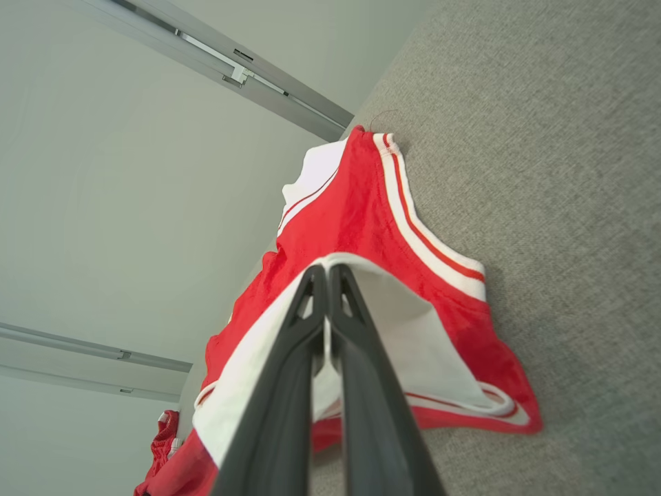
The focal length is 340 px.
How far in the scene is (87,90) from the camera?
0.536m

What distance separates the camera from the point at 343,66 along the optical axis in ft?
1.887

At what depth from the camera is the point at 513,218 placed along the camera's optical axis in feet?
0.488

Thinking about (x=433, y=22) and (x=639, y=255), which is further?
(x=433, y=22)

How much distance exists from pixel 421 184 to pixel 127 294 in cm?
85.9

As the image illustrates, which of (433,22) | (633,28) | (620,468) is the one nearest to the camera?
(620,468)

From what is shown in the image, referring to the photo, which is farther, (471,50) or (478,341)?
(471,50)

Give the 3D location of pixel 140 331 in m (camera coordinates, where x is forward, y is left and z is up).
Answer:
(0.918, 0.535, -0.236)

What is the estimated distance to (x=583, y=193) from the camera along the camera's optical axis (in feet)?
0.422

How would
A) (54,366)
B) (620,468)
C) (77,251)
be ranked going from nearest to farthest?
(620,468)
(77,251)
(54,366)

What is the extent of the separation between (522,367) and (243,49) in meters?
0.593

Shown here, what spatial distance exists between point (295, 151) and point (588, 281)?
23.55 inches

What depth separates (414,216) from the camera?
19.9cm

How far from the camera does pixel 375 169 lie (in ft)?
0.804

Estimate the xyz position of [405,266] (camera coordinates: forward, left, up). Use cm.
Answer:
(19.0, -4.1, -1.1)

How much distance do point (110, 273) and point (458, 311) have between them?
86.3 centimetres

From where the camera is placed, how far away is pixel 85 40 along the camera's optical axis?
491 mm

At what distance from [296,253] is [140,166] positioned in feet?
1.600

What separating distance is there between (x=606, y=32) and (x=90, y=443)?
111.9 centimetres

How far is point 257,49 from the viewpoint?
0.540 m

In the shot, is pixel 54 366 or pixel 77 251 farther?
pixel 54 366

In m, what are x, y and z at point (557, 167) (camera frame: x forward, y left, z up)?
(0.140, -0.093, 0.033)

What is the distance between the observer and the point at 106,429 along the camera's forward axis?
32.47 inches
